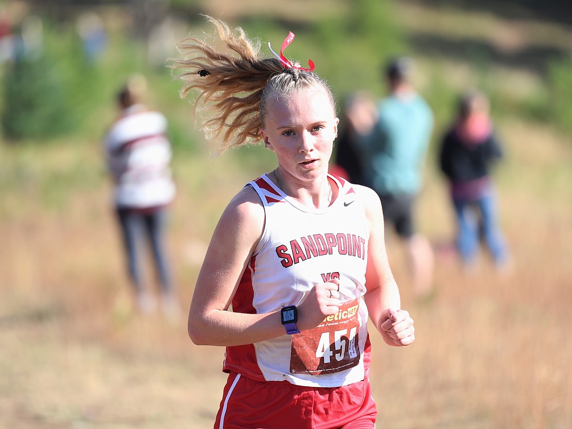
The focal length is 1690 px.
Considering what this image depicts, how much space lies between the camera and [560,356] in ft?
34.0

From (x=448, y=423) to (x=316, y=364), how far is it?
181 inches

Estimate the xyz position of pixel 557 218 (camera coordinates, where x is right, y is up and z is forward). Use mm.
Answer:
(3808, -52, 23620)

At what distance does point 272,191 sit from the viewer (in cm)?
525

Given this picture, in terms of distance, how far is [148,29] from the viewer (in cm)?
6212

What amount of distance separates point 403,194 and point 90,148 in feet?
68.5

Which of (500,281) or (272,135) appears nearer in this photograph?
(272,135)

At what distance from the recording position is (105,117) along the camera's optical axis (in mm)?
40025

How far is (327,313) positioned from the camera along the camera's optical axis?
4.76m

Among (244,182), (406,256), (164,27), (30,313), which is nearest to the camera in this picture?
(30,313)

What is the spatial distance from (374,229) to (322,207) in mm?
283

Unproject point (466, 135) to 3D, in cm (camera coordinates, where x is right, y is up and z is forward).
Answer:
(184, 81, 1713)

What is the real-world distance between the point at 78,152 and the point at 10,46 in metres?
9.58

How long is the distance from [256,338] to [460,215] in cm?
1266

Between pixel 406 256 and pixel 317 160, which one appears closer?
pixel 317 160

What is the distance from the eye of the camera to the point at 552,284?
1524 cm

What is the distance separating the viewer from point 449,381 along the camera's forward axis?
10651mm

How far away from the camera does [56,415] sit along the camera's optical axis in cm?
1039

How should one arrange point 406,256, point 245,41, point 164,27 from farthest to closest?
point 164,27, point 406,256, point 245,41

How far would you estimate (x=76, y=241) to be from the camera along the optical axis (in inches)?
743

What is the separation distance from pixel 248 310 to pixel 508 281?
34.3 feet

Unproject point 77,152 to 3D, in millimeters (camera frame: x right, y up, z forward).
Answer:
(-4044, 1210, 32742)

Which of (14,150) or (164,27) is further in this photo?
(164,27)
